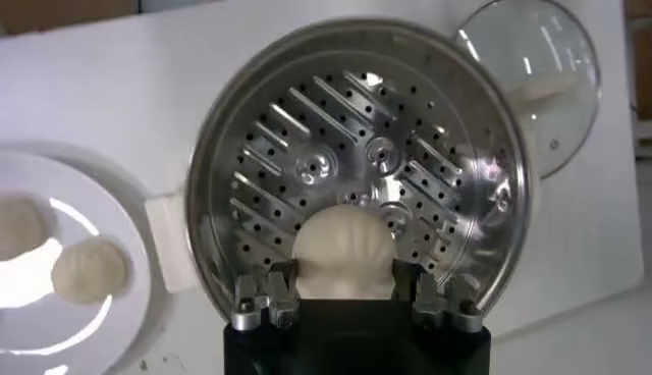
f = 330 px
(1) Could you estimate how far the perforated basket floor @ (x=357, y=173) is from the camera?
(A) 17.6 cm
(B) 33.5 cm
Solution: B
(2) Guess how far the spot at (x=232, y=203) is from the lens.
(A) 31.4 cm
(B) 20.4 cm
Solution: A
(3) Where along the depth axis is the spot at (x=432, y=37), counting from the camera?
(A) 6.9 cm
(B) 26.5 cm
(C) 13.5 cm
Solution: B
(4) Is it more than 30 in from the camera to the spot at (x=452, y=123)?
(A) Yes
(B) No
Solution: B
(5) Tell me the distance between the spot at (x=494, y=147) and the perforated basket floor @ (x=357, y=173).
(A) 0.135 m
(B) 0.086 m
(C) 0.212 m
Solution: A
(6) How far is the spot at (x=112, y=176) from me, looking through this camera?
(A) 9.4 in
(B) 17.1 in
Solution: B
